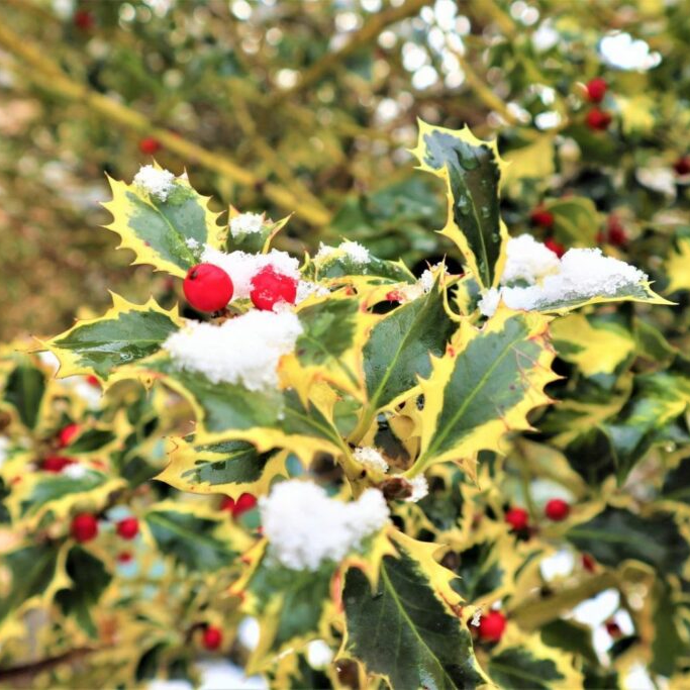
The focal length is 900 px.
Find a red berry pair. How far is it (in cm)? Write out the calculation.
Position in the image: (222, 289)
Edges: (182, 287), (295, 290)
Size in pixels = sqrt((295 - 182)^2 + (290 - 287)^2) = 113 px
Real size: about 1.8 cm
Distance from the camera = focal length * real size / size in pixels = 900 * 1.8 / 113 = 14.3 cm
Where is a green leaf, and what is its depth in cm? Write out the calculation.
Position in the image: (468, 196)
Edges: (448, 129), (497, 283)
Size in pixels = sqrt((497 - 448)^2 + (283 - 129)^2) = 162 px
Real size: about 3.3 cm
Distance from the camera = focal length * real size / size in pixels = 900 * 3.3 / 162 = 18.3 cm
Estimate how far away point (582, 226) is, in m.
0.249
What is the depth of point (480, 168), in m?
0.190
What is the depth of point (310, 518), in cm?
13.0
